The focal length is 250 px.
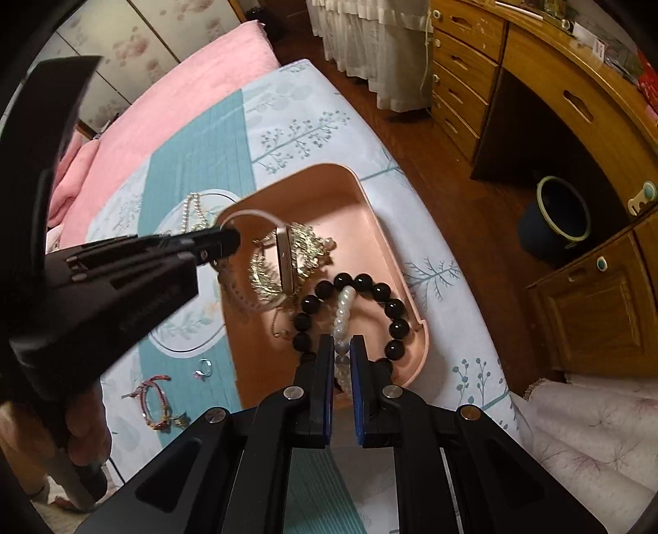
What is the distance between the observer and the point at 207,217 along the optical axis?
26.4 centimetres

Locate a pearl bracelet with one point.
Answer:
(344,303)

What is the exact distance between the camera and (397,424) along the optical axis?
69 mm

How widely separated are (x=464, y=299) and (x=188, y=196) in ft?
1.14

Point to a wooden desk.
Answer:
(547, 74)

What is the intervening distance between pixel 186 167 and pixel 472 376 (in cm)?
44.3

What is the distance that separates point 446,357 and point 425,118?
1.25 metres

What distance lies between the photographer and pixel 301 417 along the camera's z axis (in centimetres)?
7.2

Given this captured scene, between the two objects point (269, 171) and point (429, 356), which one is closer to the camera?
point (429, 356)

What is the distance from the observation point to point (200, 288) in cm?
24.1

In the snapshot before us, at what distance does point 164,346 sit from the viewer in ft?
0.78

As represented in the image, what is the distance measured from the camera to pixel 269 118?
289 mm

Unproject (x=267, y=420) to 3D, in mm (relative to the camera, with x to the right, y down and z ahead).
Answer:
(-22, 41, 65)

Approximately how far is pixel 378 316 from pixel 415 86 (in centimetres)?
113.0

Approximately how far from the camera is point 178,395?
219mm

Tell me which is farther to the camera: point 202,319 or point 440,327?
point 202,319

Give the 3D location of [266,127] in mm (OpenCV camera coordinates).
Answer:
(-99, -210, 284)

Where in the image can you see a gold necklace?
(266,275)

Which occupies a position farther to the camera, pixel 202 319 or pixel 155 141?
pixel 155 141

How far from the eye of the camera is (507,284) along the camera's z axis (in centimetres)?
77.0
